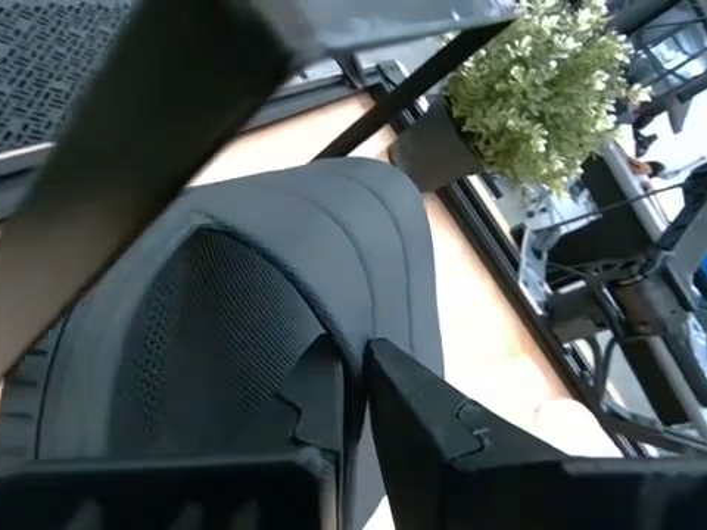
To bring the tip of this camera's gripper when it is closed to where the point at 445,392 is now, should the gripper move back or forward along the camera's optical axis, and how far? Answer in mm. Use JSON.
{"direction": "back", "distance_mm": 31}

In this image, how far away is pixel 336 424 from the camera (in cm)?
6.6

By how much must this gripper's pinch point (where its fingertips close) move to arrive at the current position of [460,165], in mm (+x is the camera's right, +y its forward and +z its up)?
(101, 361, 116)

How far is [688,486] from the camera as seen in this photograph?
38mm

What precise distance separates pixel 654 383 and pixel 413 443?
38.88 inches

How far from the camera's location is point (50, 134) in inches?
20.66

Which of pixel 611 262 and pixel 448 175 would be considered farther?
pixel 611 262

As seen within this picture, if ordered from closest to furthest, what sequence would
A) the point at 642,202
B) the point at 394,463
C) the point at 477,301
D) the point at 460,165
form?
1. the point at 394,463
2. the point at 460,165
3. the point at 477,301
4. the point at 642,202

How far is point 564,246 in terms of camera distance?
35.60 inches

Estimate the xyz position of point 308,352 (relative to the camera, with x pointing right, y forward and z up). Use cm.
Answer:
(-0.9, 9.5, -1.8)

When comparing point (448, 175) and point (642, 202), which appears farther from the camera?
point (642, 202)

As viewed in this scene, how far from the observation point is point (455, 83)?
0.42m

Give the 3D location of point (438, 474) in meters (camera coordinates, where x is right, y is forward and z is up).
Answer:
(0.011, 0.064, -0.028)

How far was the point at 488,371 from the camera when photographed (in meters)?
0.47

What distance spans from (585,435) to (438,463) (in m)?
0.51

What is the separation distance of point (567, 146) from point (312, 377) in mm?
398

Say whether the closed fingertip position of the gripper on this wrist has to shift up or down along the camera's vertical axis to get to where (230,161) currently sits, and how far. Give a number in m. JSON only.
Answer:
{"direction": "up", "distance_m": 0.090}

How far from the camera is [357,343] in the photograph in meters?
0.10

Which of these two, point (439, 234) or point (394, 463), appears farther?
point (439, 234)

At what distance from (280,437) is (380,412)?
32 millimetres

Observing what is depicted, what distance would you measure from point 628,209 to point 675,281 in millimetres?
353

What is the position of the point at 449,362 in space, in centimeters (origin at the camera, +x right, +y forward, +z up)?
(8.2, 41.7, -8.4)

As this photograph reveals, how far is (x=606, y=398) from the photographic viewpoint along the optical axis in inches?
25.09

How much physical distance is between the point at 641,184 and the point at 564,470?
0.99m

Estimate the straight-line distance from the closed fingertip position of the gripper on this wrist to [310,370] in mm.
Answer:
26

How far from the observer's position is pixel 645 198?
0.86 meters

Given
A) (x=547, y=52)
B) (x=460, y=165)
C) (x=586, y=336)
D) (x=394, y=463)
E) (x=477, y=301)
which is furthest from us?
(x=586, y=336)
